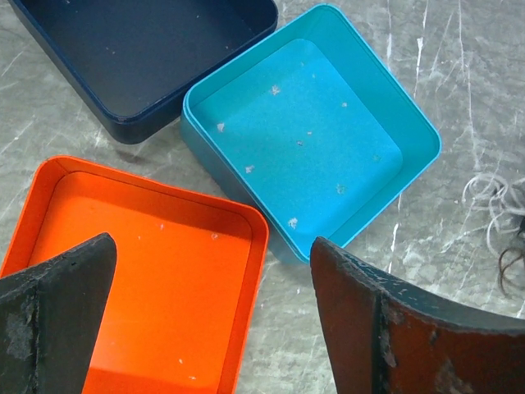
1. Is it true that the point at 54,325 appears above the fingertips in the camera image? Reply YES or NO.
NO
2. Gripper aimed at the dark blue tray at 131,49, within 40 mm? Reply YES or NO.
NO
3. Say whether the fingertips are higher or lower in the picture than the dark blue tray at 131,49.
Lower
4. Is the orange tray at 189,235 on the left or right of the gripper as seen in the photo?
Left
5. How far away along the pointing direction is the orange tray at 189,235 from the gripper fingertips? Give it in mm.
Approximately 99 mm
